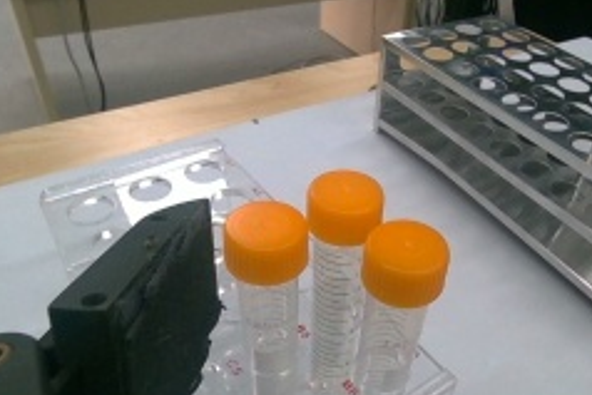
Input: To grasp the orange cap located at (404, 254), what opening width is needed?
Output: 1.9 cm
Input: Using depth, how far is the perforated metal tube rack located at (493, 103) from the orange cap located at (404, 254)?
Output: 19.3 cm
